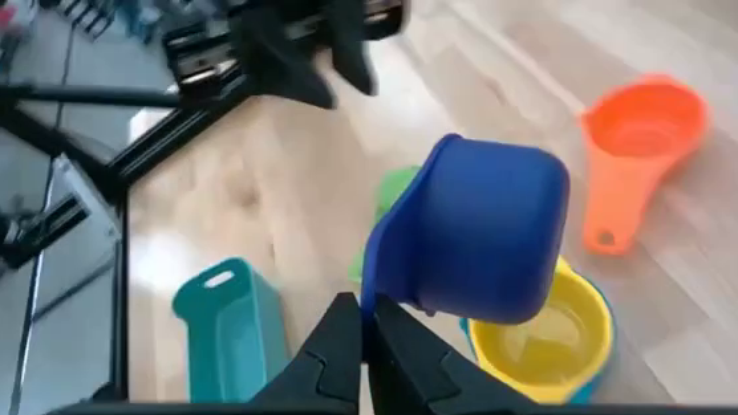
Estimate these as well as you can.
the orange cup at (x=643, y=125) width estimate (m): 0.06
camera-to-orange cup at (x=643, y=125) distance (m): 0.33
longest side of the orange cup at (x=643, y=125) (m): 0.11
